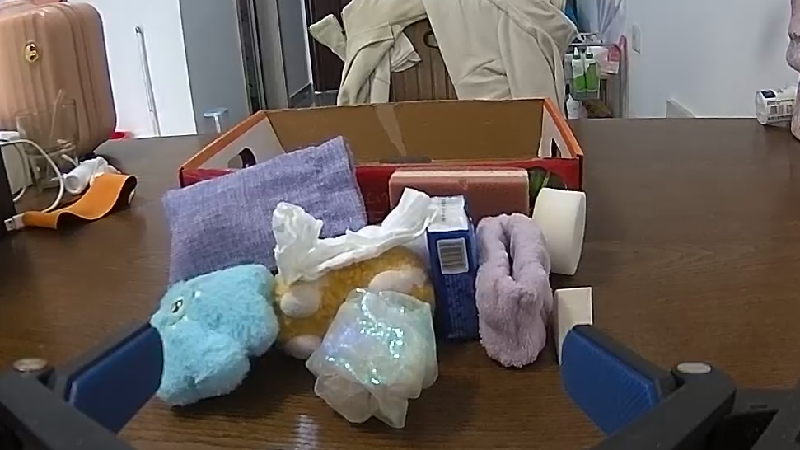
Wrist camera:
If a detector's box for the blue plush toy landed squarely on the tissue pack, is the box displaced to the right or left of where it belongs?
Right.

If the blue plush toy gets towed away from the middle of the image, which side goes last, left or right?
Right.

